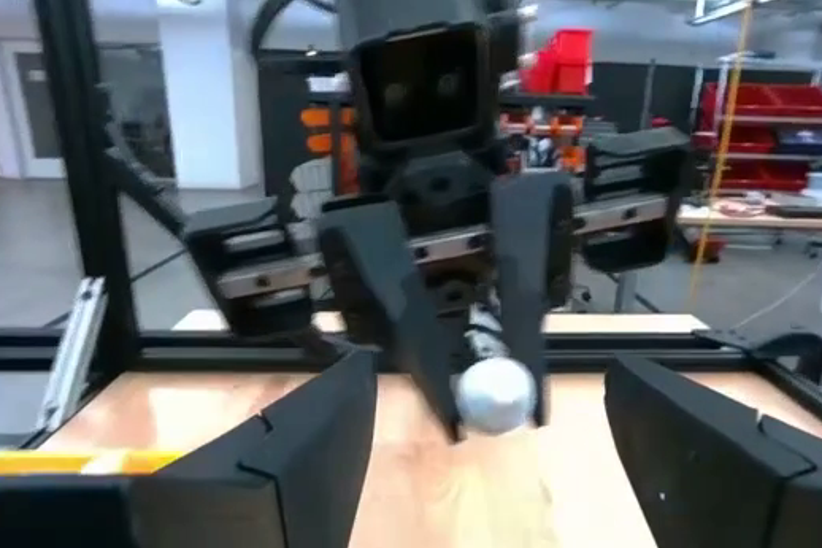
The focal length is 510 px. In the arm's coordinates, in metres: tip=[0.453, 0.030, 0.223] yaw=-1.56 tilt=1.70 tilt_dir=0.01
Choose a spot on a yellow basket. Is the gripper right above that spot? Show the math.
Yellow basket: at (0, 463)
Where the gripper would land: below the picture
Gap right in the picture: about -0.284 m
Gap up in the picture: about 0.181 m
Picture right, in the arm's axes = (cos(yaw), sin(yaw)) = (cos(-1.56), sin(-1.56)) = (0.011, -1.000)
Picture up, in the arm's axes = (-sin(yaw), cos(yaw)) = (1.000, 0.011)
Move = gap right * picture right + gap up * picture up = -0.284 * (0.011, -1.000) + 0.181 * (1.000, 0.011) = (0.178, 0.286) m
Goal = tip + move = (0.453, 0.030) + (0.178, 0.286) = (0.631, 0.316) m
Length of the move = sqrt(0.178^2 + 0.286^2) = 0.337 m
Lined up (within 0.02 m)? 0.337 >= 0.02, so no
